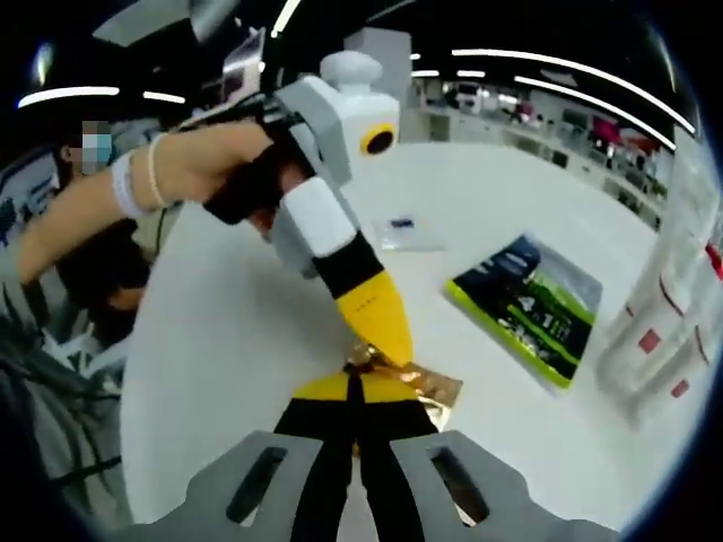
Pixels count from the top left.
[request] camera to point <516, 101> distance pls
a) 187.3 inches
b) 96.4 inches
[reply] b) 96.4 inches
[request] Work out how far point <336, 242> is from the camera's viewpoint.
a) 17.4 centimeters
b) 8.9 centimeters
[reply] b) 8.9 centimeters
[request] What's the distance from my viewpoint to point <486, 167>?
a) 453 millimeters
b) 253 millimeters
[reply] a) 453 millimeters
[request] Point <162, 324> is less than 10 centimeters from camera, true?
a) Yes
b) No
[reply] b) No
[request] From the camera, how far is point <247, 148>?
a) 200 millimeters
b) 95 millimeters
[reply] b) 95 millimeters
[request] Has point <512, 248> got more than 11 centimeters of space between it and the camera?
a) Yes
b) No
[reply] a) Yes
